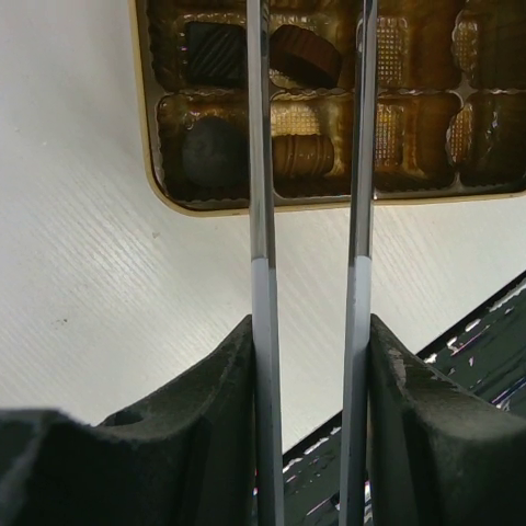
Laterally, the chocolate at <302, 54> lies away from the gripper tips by 0.4 cm left.
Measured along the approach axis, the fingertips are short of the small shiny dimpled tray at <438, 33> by 16.1 cm.
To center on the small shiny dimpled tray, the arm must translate right.
